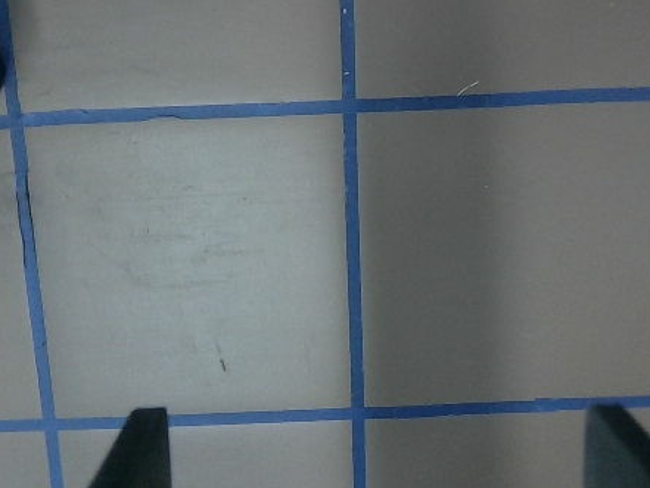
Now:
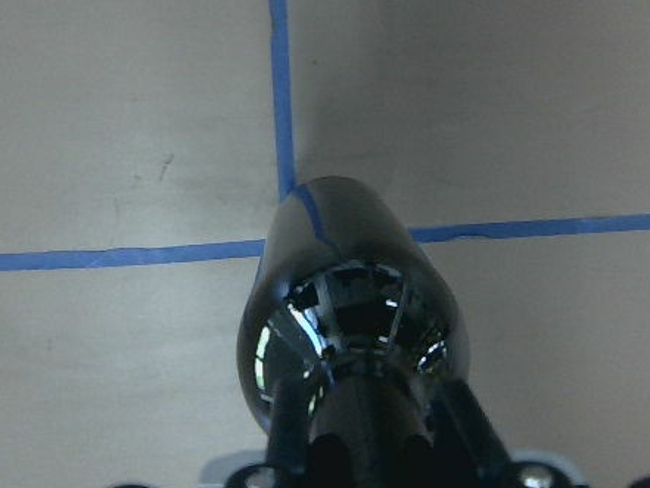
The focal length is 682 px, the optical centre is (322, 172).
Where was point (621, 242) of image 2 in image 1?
[295, 125]
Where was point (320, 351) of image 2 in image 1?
out of view
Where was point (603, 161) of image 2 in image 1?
[275, 54]
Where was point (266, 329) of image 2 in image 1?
out of view
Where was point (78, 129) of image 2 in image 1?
out of view
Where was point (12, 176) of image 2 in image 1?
out of view
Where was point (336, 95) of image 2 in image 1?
out of view
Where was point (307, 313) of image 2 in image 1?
out of view
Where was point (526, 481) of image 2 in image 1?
on the gripper
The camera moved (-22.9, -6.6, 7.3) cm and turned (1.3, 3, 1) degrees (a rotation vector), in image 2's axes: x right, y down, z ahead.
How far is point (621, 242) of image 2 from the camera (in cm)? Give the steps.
In image 1: (295, 125)
Lens distortion: small
Corrected for the turn = (295, 125) rotated by (-1.3, -3, -1) degrees = (259, 141)
Disparity in x = 259 - 621 = -362 px
Pixels from centre = 259 - 322 = -63 px
Depth = (focal length * move right - pixels from centre * move ahead) / disparity = (682 * (-22.9) - (-63) * 7.3) / (-362) = (-15617.8 - (-459.9)) / (-362) = -15157.9 / (-362) = 41.9 cm
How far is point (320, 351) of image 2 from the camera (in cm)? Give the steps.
In image 1: out of view, so can't triangulate
Depth by eye ≈ 18.8 cm
